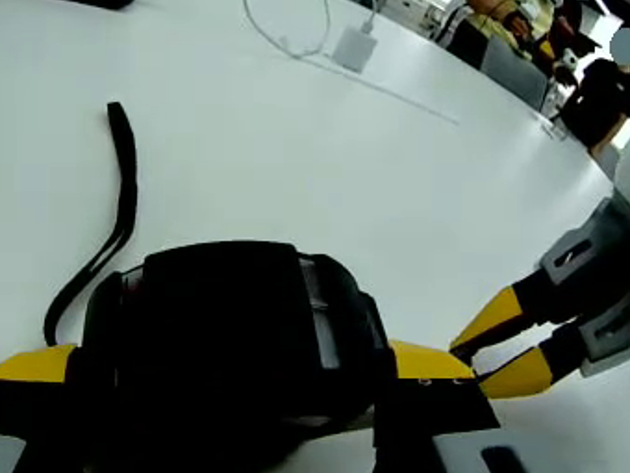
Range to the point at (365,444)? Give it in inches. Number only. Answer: 6.6
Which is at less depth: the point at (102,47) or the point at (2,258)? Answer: point at (2,258)
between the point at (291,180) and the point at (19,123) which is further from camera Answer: point at (291,180)
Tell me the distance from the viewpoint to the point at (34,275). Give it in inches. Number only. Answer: 5.4
